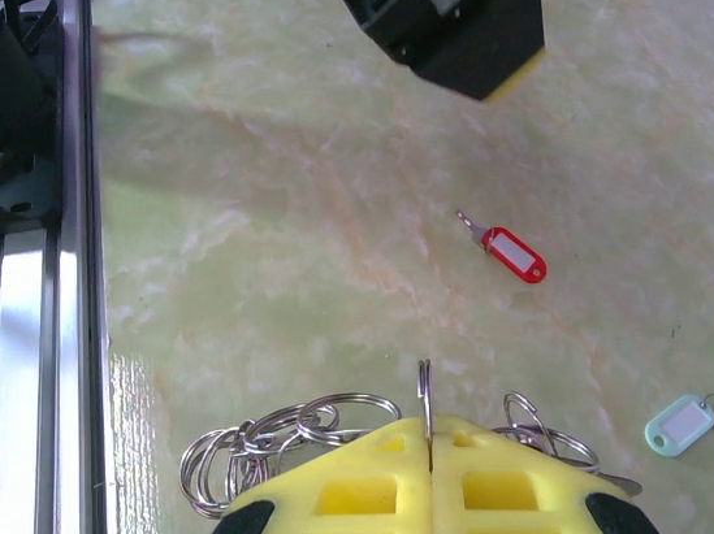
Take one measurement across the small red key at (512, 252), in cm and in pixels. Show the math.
Actual size ≈ 7.5 cm
Opposite edges: (457, 211), (544, 276)
Size in the image = √((544 - 457)² + (276 - 211)²) = 109 px
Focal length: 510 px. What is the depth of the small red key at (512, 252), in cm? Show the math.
Depth = focal length × actual size / size in the image = 510 × 7.5 / 109 = 35.1 cm
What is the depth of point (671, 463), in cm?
28.5
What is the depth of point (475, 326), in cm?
31.3
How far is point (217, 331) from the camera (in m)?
0.288
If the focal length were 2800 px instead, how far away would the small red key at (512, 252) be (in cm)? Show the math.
Depth = focal length × actual size / size in the image = 2800 × 7.5 / 109 = 192.7 cm
